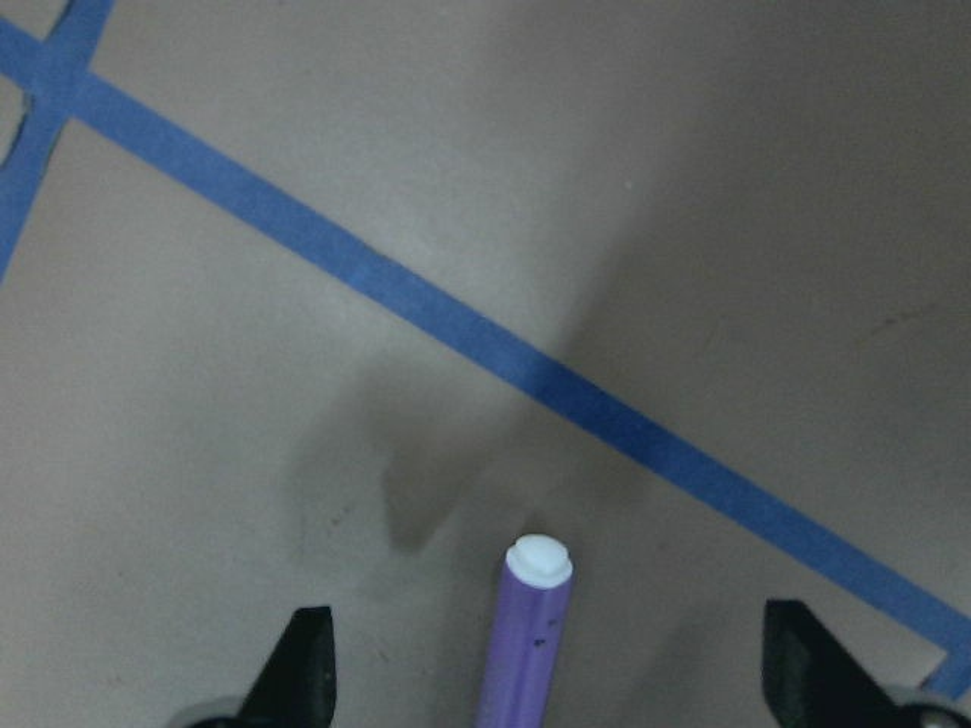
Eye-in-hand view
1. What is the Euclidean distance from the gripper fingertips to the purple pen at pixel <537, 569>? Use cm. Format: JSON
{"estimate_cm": 1.4}
